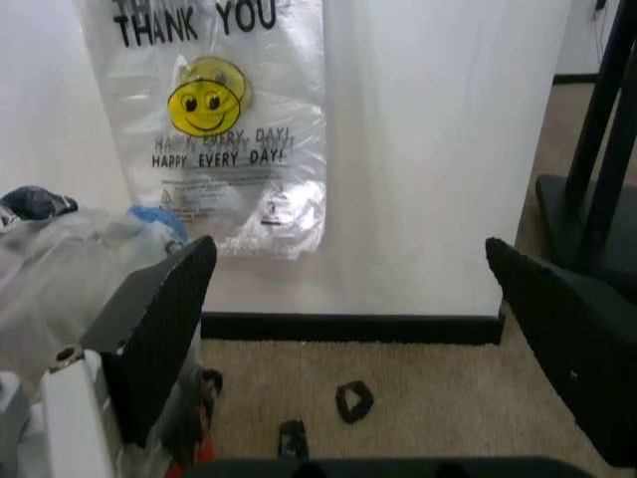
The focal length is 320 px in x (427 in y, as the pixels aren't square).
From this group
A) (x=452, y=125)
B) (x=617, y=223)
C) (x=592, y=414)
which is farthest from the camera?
(x=617, y=223)

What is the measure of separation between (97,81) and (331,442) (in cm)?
54.0

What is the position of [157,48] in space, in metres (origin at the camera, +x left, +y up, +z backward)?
(0.220, 0.200, -0.442)

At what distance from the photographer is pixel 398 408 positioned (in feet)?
1.815

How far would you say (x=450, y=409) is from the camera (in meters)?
0.550

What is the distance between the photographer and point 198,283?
0.105 meters

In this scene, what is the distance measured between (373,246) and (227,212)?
0.256 m

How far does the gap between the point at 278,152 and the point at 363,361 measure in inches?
13.65

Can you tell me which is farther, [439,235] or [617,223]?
[617,223]

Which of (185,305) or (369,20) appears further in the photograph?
(369,20)

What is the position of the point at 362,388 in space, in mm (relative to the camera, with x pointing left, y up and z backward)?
(-83, -200, -579)

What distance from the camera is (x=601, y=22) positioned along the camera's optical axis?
6.682 feet

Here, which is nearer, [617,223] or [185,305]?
[185,305]

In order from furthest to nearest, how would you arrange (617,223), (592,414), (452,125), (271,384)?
(617,223) → (271,384) → (452,125) → (592,414)

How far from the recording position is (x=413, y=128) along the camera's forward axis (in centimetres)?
49.8

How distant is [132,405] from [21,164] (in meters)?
0.689

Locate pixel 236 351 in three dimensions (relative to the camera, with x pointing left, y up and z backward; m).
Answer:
(0.161, -0.166, -0.647)

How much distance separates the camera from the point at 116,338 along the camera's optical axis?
70mm

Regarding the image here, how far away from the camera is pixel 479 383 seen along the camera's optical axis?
585 mm

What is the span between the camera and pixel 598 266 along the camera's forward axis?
2.373ft

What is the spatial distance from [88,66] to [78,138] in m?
0.098

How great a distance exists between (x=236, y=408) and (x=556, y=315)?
0.557 meters

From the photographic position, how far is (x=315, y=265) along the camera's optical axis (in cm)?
59.7
